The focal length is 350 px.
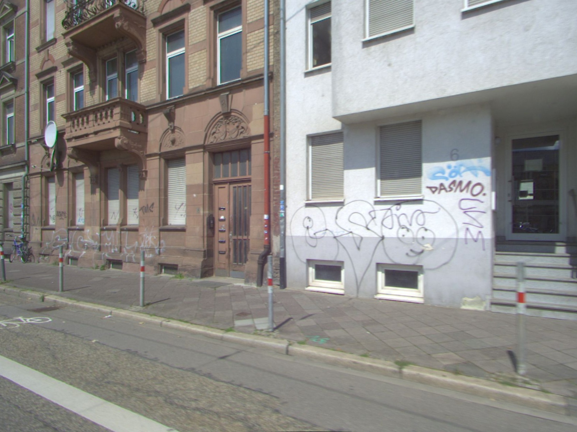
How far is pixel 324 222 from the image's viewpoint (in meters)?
7.58

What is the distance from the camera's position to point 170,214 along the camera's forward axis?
10.9 m

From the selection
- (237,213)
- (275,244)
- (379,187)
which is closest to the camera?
(379,187)

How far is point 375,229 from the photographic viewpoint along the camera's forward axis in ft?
22.7

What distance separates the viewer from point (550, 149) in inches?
372

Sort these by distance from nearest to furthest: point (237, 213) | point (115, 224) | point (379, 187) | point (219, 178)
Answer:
point (379, 187), point (219, 178), point (237, 213), point (115, 224)

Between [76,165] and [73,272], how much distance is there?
410 centimetres

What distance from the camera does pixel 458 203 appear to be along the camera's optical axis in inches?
239

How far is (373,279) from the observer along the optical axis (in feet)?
22.6

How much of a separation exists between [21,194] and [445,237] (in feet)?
56.8

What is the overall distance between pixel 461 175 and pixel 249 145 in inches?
199

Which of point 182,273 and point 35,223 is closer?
point 182,273

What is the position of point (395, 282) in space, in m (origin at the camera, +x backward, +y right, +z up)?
(-6.78, 2.10, -1.25)

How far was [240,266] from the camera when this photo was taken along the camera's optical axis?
30.6ft

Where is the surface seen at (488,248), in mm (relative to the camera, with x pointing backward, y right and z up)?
(-5745, 3356, -529)

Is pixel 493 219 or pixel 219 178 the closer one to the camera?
pixel 493 219

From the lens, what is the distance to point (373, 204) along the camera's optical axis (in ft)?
22.8

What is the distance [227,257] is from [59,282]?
440 centimetres

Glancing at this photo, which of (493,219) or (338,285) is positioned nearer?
(493,219)

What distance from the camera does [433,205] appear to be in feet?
20.6

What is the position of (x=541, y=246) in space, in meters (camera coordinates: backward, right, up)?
(-6.34, 4.75, -0.54)

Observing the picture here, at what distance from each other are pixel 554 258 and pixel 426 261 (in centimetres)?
222

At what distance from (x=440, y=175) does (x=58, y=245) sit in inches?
550
